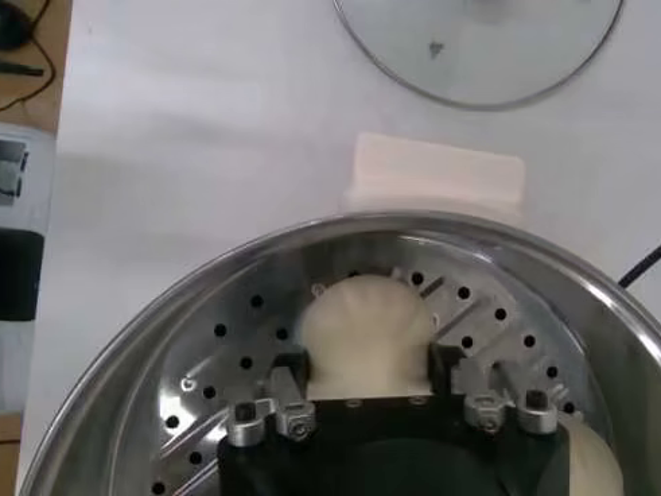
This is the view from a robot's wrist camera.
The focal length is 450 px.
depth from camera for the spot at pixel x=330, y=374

It's 23.1 centimetres away.

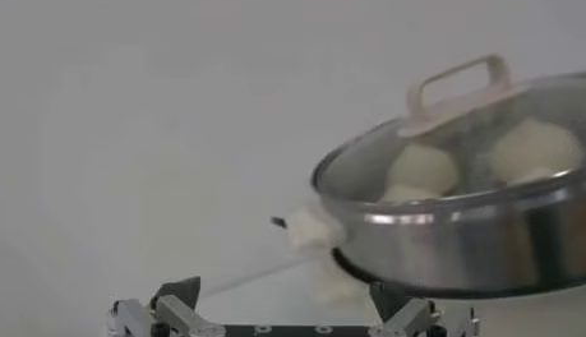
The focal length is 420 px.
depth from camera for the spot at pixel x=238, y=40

It's 62.7 centimetres away.

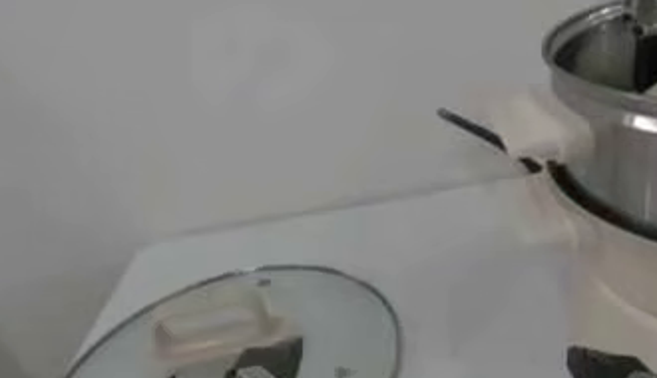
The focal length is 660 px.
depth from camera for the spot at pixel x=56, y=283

It's 79.1 centimetres away.

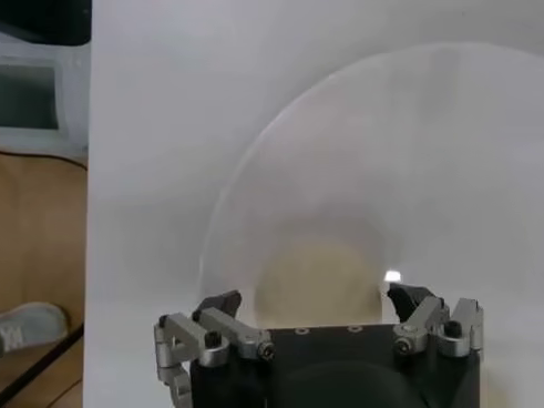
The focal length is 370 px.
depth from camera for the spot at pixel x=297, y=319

It's 23.3 centimetres away.

